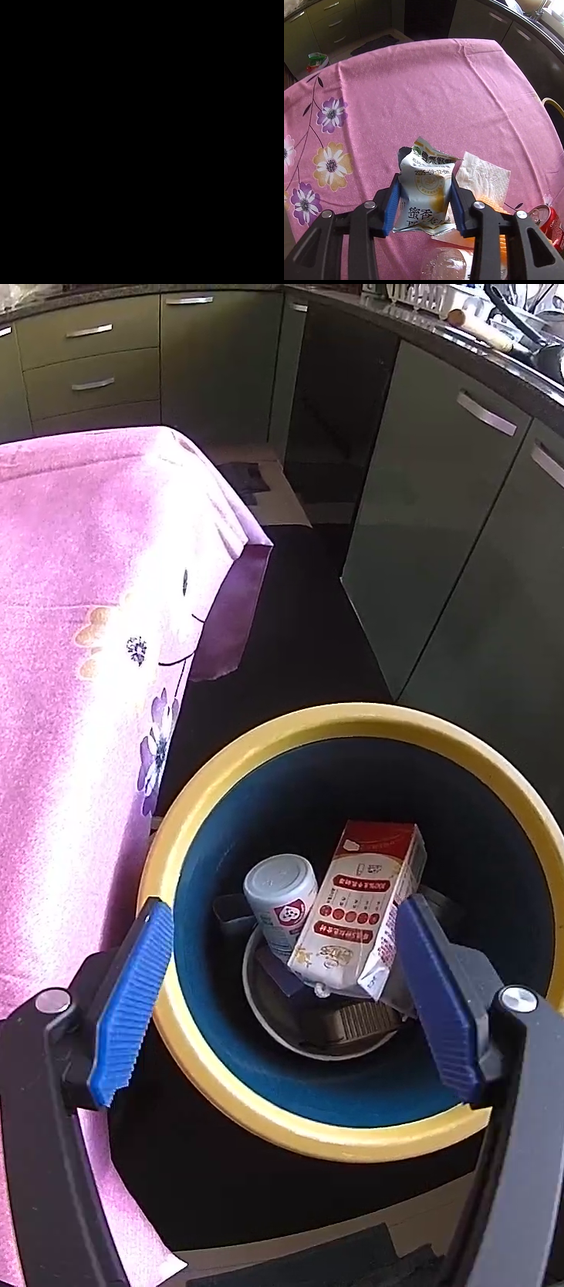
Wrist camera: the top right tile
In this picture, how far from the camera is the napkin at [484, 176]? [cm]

19.5 cm

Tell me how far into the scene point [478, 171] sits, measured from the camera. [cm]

19.6 cm

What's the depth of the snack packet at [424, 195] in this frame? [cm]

9.7 cm

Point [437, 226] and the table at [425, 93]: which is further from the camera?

the table at [425, 93]

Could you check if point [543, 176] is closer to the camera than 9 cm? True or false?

false

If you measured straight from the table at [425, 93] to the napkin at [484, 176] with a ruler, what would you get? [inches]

6.4 in

